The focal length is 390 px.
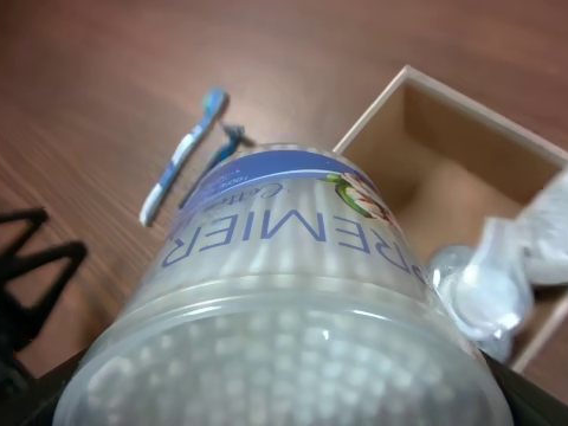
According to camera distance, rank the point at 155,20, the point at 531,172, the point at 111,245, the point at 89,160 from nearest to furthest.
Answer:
the point at 531,172, the point at 111,245, the point at 89,160, the point at 155,20

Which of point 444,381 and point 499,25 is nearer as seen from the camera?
point 444,381

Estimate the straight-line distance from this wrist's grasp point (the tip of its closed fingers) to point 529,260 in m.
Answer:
0.203

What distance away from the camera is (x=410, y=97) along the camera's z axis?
12.71 inches

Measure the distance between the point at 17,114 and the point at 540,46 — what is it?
0.679 meters

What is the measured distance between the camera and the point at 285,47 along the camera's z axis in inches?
18.37

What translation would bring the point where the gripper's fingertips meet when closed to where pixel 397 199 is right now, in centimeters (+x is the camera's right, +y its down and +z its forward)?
(10.9, -4.8, 28.0)

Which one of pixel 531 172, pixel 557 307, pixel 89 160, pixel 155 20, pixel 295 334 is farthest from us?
pixel 155 20

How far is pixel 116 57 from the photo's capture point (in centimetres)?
54.5

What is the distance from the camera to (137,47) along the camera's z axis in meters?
0.539

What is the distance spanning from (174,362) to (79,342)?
43.2 cm

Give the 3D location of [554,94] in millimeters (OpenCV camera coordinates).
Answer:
(262, -115, 361)

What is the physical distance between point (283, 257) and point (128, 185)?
44.6 centimetres

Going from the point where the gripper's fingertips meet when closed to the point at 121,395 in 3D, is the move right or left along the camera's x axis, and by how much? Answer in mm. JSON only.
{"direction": "left", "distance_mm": 34}

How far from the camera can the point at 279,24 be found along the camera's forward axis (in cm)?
48.0

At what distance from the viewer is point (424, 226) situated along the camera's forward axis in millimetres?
360

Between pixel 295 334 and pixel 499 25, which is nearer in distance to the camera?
pixel 295 334

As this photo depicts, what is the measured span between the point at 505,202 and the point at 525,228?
0.397 feet

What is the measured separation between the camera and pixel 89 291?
0.447 metres

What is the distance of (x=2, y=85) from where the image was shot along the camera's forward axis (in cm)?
59.6

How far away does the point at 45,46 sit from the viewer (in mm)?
596

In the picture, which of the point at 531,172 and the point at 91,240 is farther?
the point at 91,240

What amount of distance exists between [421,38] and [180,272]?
0.435 meters

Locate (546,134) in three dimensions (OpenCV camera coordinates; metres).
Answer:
(0.248, -0.074, 0.353)

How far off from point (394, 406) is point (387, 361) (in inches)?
0.41

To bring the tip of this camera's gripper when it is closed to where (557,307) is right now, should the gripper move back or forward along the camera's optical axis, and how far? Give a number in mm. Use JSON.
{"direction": "forward", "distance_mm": 132}

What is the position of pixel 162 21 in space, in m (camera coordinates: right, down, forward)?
(-0.170, -0.269, 0.540)
